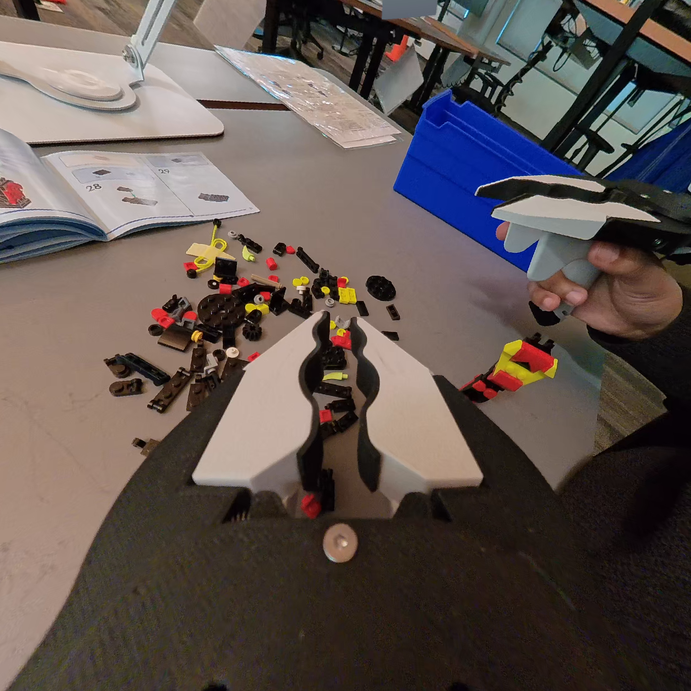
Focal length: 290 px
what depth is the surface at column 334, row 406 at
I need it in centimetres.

19.7 cm

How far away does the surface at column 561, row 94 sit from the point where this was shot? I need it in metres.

4.787 m

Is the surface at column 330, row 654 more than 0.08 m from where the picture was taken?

No

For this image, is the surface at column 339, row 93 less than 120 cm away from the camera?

Yes

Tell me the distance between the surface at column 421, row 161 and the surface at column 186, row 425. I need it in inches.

17.1 in

